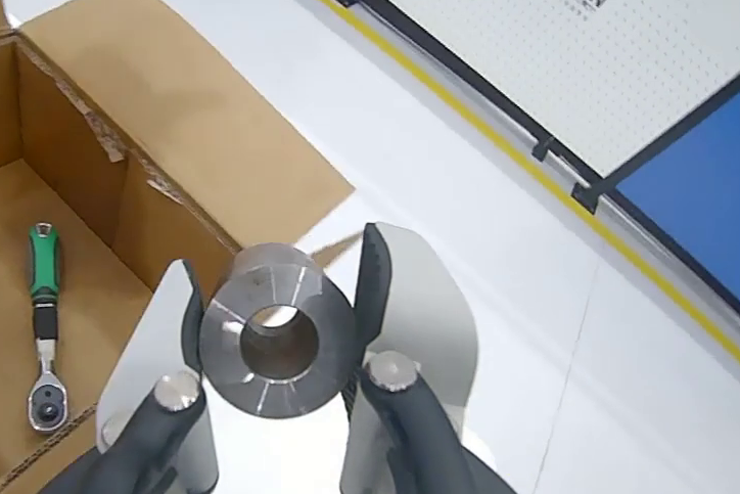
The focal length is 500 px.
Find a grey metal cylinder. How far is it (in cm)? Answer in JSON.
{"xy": [279, 353], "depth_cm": 11.6}
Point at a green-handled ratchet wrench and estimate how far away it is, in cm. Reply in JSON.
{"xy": [48, 401], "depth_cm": 40.7}
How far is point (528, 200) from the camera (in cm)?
200.2
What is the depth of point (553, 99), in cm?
212.3
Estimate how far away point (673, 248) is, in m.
2.158
